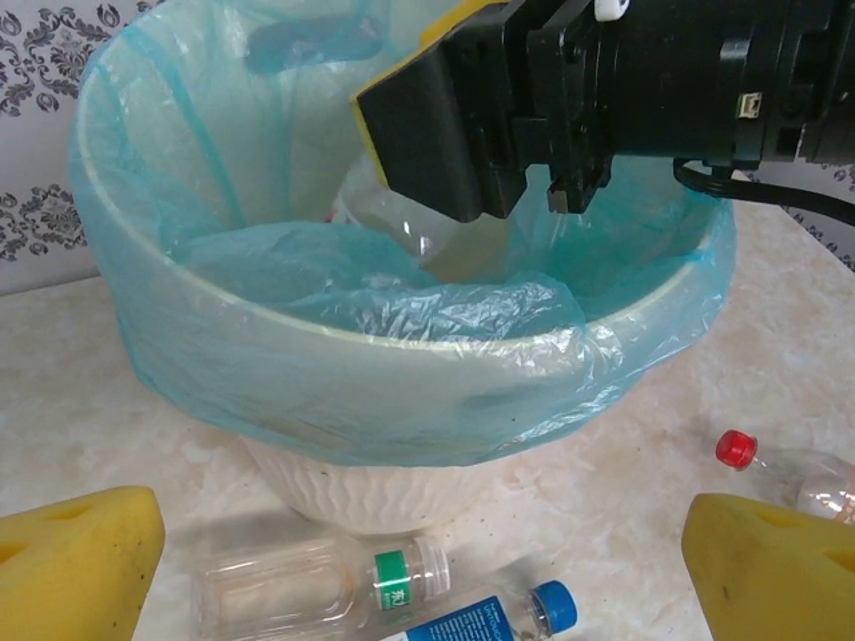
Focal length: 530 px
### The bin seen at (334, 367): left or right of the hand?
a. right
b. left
b. left

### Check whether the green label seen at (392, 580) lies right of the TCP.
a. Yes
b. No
b. No

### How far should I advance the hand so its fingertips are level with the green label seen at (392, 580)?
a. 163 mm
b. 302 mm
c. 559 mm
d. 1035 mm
a. 163 mm

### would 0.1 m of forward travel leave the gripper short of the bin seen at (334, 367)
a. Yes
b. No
b. No

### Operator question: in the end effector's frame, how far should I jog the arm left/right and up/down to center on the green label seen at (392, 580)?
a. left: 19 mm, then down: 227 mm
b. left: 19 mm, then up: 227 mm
a. left: 19 mm, then down: 227 mm

